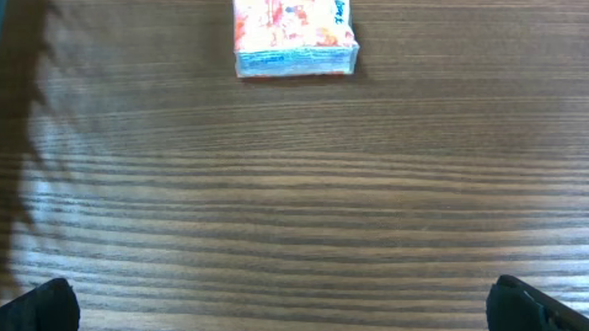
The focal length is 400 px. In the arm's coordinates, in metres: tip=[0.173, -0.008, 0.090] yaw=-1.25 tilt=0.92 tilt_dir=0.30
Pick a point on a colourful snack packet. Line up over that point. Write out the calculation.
Colourful snack packet: at (293, 28)
Spot straight below the gripper: (274, 328)
Offset right in the picture ≈ 0.006 m
Offset up in the picture ≈ 0.162 m
Picture right, in the arm's axes = (cos(yaw), sin(yaw)) = (cos(-1.25), sin(-1.25)) = (0.315, -0.949)
Picture up, in the arm's axes = (-sin(yaw), cos(yaw)) = (0.949, 0.315)
Move = offset right × picture right + offset up × picture up = 0.006 × (0.315, -0.949) + 0.162 × (0.949, 0.315) = (0.156, 0.045) m
New position = tip + move = (0.173, -0.008) + (0.156, 0.045) = (0.329, 0.037) m
Length of the move = √(0.156² + 0.045²) = 0.162 m
Lined up before moving (within 0.02 m)? 0.162 ≥ 0.02, so no
